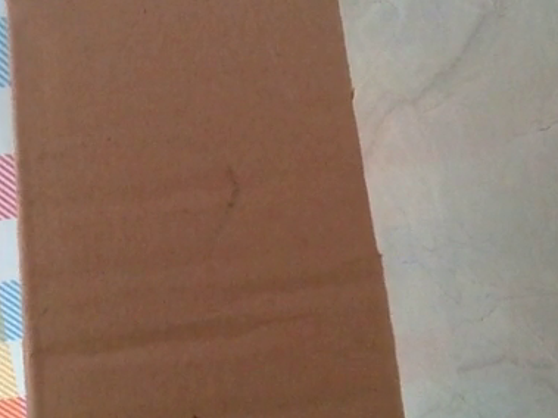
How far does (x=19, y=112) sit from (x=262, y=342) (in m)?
0.039

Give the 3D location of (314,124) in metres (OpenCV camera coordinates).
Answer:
(0.004, -0.010, 0.070)

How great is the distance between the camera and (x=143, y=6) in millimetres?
71

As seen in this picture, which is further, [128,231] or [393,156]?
[393,156]

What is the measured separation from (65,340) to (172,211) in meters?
0.019

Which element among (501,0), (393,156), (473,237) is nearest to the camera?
(501,0)

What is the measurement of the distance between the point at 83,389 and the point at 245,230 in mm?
26

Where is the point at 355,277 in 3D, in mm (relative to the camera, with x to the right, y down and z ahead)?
(9, 8, 67)

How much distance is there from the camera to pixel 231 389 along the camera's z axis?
63 mm

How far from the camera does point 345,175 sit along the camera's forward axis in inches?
2.74

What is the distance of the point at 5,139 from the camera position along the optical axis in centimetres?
75.4

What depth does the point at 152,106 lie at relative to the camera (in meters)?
0.069

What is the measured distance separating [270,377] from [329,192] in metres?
0.022

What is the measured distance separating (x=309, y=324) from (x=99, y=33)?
0.043 meters

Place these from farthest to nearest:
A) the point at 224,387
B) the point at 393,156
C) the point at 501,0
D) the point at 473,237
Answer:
the point at 393,156 → the point at 473,237 → the point at 501,0 → the point at 224,387

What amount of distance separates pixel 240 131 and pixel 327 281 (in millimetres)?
20

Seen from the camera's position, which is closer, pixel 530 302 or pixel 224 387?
pixel 224 387

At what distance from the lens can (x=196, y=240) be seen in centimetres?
6.6

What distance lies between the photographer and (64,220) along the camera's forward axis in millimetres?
65

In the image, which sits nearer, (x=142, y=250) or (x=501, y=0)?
(x=142, y=250)

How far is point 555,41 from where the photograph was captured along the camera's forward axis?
0.276 m

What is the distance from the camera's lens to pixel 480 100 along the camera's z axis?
33.9 centimetres

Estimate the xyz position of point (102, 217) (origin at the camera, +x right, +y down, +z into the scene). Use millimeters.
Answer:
(-20, 1, 66)
